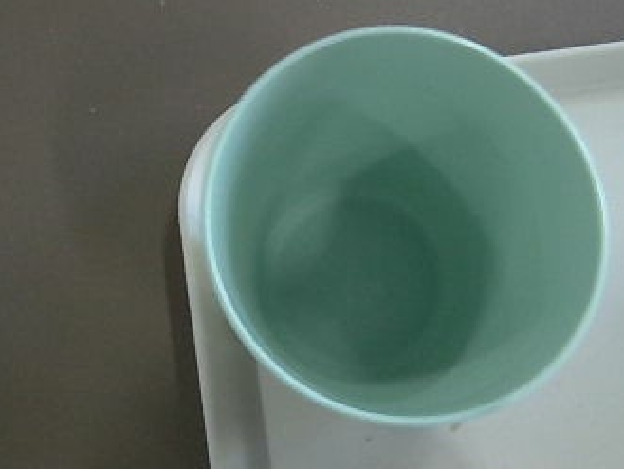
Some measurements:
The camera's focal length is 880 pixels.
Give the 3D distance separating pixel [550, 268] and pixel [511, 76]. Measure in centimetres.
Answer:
4.2 centimetres
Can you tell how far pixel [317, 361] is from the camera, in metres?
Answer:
0.241 metres
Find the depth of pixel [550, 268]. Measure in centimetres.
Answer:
18.8 centimetres
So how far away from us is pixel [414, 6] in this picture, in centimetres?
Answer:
26.7 centimetres
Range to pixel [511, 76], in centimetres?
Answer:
17.5 centimetres
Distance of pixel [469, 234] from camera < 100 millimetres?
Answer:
No
